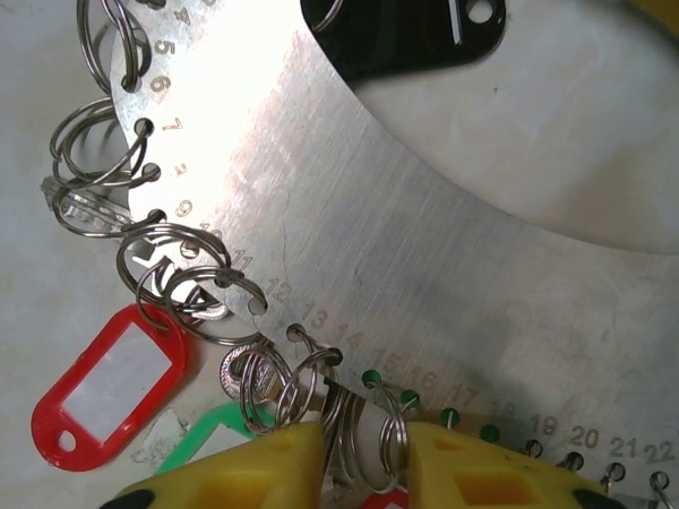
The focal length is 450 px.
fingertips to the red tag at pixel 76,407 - 72 mm.
